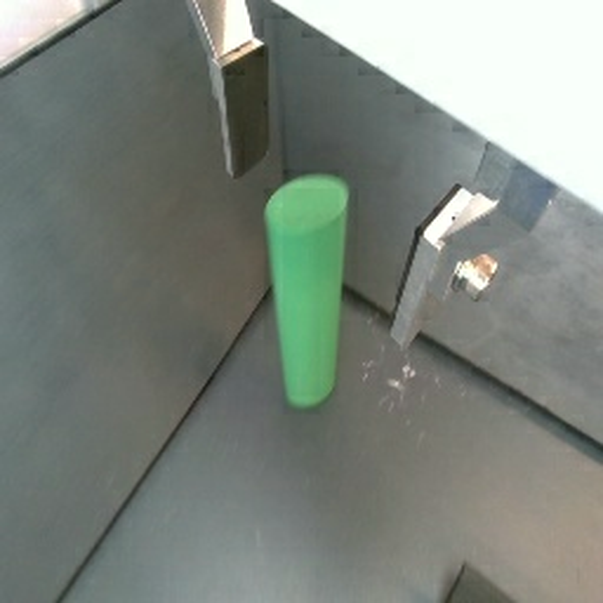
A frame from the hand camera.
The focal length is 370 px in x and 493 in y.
what depth is the spot at pixel [158, 283] at
A rough figure will do. 0.29 metres
Identify whichever of the spot at pixel [88, 517] and the spot at pixel [206, 210] lies farther from the camera. the spot at pixel [206, 210]
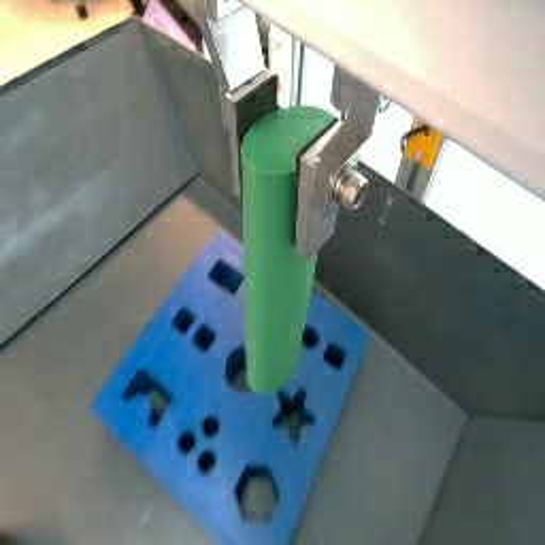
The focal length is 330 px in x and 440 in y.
what depth is the spot at pixel [301, 111] at
A rough figure will do. 0.14 metres
Identify whichever of the spot at pixel [79, 279] and the spot at pixel [492, 92] lies farther from the camera. the spot at pixel [79, 279]
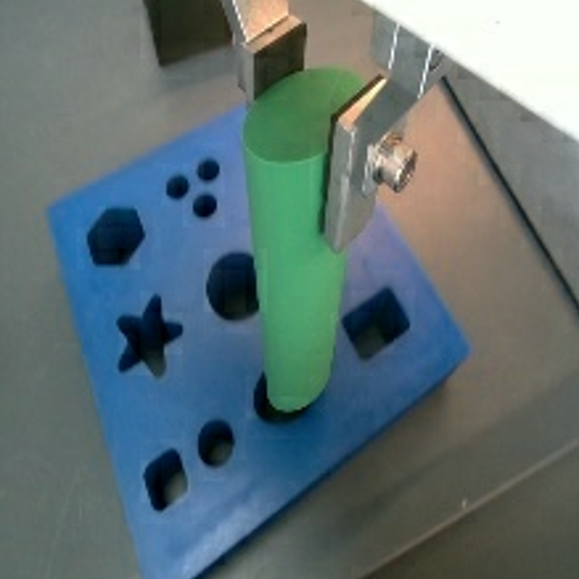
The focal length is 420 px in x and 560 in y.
what depth is the spot at pixel [27, 226] at
A rough figure will do. 0.36 metres
Identify whichever of the spot at pixel [247, 395] and the spot at pixel [48, 355] lies farther from the camera. the spot at pixel [48, 355]
